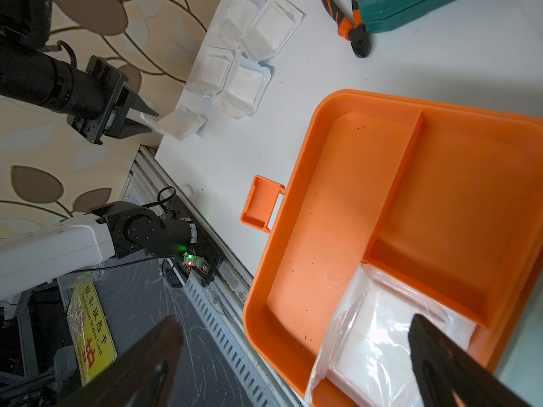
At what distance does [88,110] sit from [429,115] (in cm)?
41.5

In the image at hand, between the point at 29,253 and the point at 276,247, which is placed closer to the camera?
the point at 276,247

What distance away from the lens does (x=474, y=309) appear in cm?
13.5

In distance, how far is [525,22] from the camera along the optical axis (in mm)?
204

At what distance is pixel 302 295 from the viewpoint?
0.683 feet

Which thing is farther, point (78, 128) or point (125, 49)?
point (125, 49)

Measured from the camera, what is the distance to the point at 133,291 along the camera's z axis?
0.562 metres

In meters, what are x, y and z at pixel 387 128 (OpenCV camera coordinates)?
(0.093, -0.056, 0.175)

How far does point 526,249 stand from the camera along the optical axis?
110mm

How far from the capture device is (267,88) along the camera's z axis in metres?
0.385

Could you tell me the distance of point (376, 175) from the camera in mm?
178

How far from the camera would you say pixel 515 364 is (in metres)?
0.190

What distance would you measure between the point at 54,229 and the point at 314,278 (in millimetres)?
336

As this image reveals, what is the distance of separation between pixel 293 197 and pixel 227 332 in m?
0.286

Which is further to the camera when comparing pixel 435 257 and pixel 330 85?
pixel 330 85

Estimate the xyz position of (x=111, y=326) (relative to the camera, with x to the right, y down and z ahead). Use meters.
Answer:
(-0.389, 0.281, 0.601)

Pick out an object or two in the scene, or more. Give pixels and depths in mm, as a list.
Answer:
- orange tray (453,197): 147 mm

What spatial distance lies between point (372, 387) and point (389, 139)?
0.576ft
